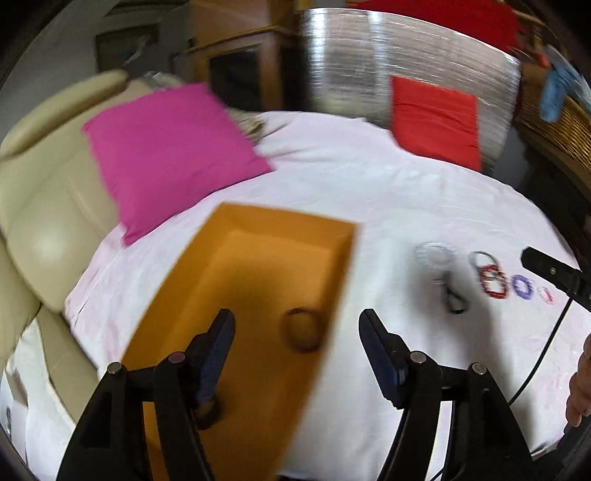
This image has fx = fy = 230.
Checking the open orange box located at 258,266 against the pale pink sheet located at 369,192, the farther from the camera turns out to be the pale pink sheet.
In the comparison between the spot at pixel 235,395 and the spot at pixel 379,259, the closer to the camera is the spot at pixel 235,395.
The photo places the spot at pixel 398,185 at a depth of 45.2 centimeters.
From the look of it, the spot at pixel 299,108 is 92.5 centimeters from the camera.
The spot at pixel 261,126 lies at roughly 54.8 centimeters from the camera.
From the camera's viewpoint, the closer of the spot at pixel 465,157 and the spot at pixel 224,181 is the spot at pixel 224,181.
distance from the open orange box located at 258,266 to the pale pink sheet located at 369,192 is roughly 27.8 centimeters
